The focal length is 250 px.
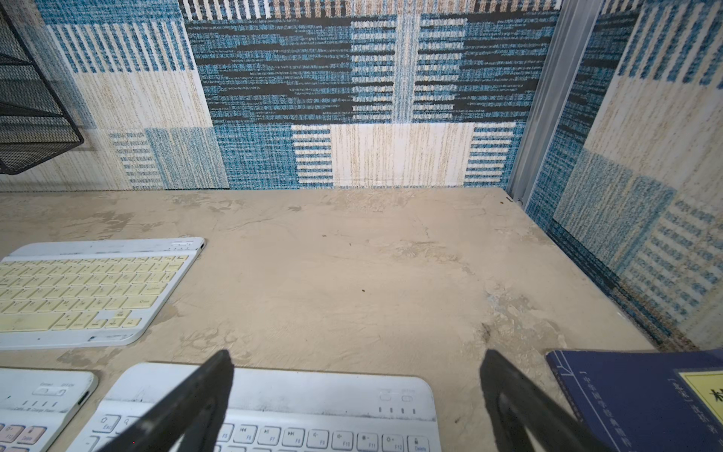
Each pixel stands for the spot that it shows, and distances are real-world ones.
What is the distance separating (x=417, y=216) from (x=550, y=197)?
206mm

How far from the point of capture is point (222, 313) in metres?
0.260

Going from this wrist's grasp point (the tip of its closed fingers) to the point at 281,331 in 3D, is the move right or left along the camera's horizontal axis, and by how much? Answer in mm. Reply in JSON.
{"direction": "left", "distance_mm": 73}

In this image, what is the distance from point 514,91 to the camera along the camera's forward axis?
40.4 centimetres

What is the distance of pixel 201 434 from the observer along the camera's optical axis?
0.263ft

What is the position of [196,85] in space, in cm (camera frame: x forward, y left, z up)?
(42.0, 26.7, 21.5)

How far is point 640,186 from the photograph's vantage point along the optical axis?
0.276 m

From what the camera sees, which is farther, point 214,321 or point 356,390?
point 214,321

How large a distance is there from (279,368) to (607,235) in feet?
1.306

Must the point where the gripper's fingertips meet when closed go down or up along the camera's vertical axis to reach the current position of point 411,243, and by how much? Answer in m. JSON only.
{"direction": "up", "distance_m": 0.026}

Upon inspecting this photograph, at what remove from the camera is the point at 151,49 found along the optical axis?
0.398m

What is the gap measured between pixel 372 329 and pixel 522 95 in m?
0.415

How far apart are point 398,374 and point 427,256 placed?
0.155 meters

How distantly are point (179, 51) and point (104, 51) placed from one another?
0.119m

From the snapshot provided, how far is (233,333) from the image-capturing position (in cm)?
24.2

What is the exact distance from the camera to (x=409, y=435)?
0.179 meters

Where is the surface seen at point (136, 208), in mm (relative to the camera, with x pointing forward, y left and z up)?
(440, 385, 26)

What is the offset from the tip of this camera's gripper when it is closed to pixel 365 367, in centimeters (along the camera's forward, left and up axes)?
(12.2, -0.7, -6.4)

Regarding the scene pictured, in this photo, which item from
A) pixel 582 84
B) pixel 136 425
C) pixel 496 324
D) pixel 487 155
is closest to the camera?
pixel 136 425

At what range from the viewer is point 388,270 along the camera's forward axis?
0.312 m

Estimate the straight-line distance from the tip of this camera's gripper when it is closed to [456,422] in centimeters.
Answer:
14.3

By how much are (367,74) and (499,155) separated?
0.267 meters

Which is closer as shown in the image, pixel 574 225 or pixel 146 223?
pixel 574 225

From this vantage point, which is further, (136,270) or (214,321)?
(136,270)

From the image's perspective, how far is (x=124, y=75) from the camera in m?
0.417

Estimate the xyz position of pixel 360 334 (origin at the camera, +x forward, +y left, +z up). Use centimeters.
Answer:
(24.3, -0.4, -9.8)

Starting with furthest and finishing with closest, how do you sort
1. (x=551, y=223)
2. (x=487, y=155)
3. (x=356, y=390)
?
1. (x=487, y=155)
2. (x=551, y=223)
3. (x=356, y=390)
